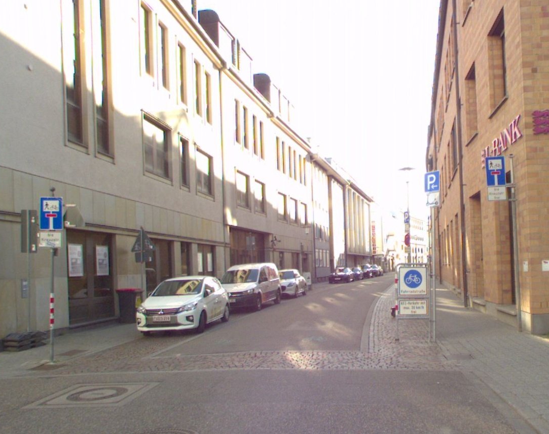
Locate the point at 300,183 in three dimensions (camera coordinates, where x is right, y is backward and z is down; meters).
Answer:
(2.49, -42.53, -2.75)

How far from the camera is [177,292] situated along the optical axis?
49.2 ft

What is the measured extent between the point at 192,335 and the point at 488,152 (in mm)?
9040

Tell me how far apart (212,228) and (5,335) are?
13500mm

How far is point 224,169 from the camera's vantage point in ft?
87.4

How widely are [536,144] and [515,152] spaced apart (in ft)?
2.21

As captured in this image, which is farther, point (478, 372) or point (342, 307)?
point (342, 307)

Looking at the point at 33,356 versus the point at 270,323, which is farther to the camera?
the point at 270,323

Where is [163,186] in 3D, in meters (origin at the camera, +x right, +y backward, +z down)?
(-4.04, -19.50, -1.05)

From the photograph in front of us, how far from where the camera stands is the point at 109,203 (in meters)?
15.8

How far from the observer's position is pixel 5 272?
37.9 feet

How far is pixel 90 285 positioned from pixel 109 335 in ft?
7.29

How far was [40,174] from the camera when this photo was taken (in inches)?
507

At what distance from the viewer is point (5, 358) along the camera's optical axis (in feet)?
34.1

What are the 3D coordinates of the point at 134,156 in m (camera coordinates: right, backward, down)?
(-4.55, -17.44, -1.90)

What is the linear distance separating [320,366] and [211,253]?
680 inches

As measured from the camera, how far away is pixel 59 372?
27.2 feet

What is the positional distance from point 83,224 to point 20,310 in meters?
3.28

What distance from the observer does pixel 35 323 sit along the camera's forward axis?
12258mm

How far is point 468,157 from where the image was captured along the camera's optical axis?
603 inches

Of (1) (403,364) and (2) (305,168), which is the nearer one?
(1) (403,364)

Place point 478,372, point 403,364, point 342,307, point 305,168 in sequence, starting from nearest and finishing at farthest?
1. point 478,372
2. point 403,364
3. point 342,307
4. point 305,168

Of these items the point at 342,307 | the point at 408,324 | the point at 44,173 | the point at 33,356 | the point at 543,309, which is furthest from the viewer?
the point at 342,307
